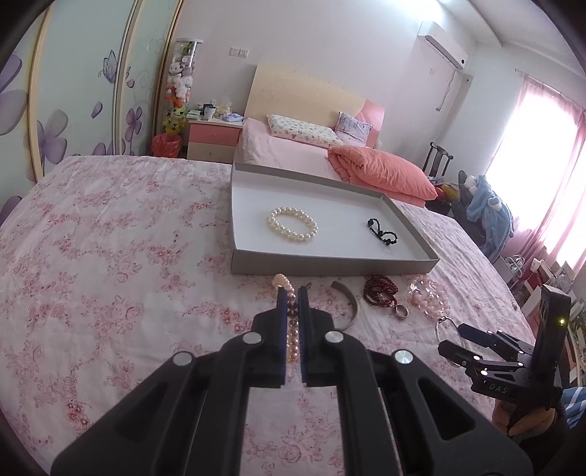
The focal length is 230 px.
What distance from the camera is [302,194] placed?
39.9cm

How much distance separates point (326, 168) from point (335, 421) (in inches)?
58.87

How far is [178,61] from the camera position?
1.248 meters

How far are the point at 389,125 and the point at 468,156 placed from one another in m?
1.162

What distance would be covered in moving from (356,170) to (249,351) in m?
1.361

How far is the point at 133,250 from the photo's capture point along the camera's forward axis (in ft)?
0.658

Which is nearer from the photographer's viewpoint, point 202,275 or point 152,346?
point 152,346

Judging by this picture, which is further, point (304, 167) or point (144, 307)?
point (304, 167)

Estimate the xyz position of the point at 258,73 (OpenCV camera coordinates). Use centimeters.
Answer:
(-30.6, -150.7, 162.8)

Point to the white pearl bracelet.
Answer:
(293, 229)

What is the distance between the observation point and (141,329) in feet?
0.481

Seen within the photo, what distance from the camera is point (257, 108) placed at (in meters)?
1.847

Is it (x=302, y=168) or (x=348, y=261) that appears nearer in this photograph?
(x=348, y=261)

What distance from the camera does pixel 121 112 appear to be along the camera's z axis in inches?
37.22

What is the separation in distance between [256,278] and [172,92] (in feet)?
6.667

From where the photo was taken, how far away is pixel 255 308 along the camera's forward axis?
0.204 m

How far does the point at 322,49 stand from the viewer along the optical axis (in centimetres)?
160.6

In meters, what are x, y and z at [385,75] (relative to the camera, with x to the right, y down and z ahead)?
(1.044, -1.831, 1.862)
